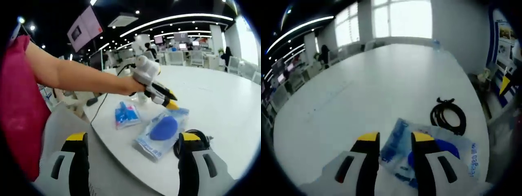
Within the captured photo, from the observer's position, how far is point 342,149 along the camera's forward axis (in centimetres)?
14.0

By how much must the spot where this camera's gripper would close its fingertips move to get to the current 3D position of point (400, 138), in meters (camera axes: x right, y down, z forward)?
(0.013, 0.030, 0.026)

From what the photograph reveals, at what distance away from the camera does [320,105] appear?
250 mm

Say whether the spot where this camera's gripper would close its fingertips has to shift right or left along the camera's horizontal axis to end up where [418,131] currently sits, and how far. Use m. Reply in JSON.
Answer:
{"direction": "right", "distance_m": 0.052}

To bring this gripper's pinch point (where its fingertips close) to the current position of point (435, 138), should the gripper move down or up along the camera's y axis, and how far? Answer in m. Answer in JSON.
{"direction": "down", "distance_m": 0.035}

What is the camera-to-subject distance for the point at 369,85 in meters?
0.34

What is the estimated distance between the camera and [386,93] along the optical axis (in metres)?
0.29

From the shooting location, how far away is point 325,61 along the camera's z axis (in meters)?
1.74

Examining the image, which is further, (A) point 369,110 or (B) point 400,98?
(B) point 400,98

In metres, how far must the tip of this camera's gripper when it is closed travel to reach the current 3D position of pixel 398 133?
0.04

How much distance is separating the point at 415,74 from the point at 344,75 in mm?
406

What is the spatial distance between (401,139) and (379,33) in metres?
2.87

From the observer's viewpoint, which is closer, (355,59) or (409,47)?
(355,59)

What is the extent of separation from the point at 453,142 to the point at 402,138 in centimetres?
11.1

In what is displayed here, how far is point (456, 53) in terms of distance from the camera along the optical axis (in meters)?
1.52

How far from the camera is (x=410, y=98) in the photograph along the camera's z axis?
26.4 centimetres

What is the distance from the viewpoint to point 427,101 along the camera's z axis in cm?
25.2

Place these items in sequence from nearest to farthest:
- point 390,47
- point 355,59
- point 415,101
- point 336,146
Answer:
point 336,146, point 415,101, point 355,59, point 390,47

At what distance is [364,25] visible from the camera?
6.593 ft

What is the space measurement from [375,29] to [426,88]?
2.81 meters

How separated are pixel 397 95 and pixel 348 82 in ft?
0.86

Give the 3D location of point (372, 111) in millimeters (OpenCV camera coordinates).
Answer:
(-62, 42, 230)

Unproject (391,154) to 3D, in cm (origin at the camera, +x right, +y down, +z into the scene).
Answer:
(-0.6, 10.3, 12.7)

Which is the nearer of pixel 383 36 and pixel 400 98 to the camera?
pixel 400 98

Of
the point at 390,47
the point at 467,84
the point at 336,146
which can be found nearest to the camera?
the point at 336,146

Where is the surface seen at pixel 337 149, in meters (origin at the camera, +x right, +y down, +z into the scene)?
(-0.132, 0.122, 0.137)

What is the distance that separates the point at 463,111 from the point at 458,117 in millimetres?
37
